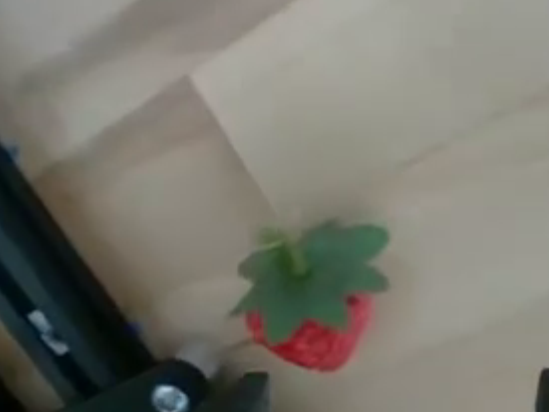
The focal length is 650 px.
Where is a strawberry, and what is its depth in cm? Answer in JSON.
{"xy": [312, 303], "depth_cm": 15.3}
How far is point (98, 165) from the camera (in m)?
0.167
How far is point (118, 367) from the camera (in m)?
0.172
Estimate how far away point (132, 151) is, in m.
0.164
